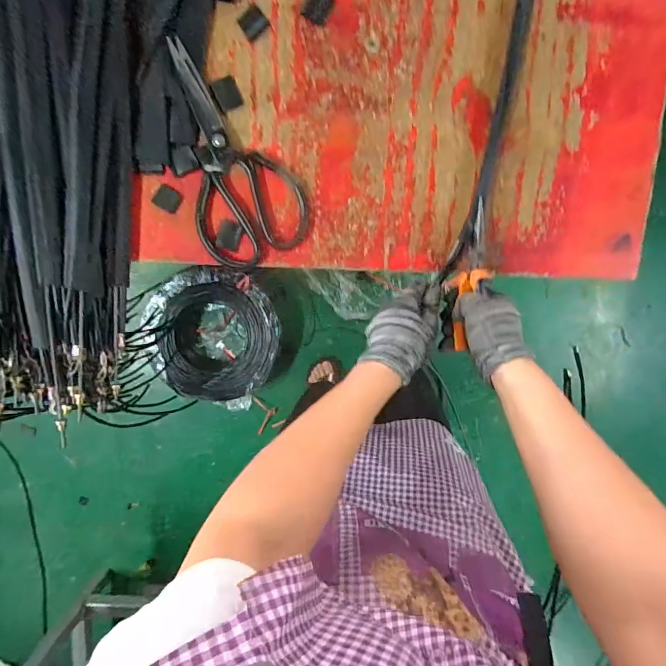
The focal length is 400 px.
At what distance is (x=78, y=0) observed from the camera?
37.6 cm

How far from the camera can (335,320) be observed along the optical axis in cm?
121.1

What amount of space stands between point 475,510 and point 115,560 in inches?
53.53

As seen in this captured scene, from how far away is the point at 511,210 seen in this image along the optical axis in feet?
1.463

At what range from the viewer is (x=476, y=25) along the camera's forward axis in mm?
415

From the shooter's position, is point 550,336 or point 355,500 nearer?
point 355,500

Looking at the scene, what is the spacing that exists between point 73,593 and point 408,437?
145.6cm

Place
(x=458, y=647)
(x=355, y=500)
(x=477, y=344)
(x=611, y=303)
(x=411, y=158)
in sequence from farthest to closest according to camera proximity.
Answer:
(x=611, y=303) > (x=355, y=500) > (x=411, y=158) > (x=477, y=344) > (x=458, y=647)

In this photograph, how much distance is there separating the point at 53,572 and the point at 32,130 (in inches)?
61.45

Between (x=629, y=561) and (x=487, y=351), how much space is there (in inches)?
7.33

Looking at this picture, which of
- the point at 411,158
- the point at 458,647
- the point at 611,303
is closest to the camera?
the point at 458,647

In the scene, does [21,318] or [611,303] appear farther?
[611,303]

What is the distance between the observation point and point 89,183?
0.406 metres

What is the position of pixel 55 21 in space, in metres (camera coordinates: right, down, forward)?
(-0.259, -0.290, 0.375)

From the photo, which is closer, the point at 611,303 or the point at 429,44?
the point at 429,44

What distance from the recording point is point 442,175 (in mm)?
438

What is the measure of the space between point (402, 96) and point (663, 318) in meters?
1.219

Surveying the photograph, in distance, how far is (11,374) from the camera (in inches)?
16.88

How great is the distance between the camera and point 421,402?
33.67 inches

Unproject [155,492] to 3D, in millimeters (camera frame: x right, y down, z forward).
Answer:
(-587, 527, 1331)

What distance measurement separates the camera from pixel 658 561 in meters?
0.268

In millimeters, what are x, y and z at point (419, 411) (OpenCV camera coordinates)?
(182, 165, 850)

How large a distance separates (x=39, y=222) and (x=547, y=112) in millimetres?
534
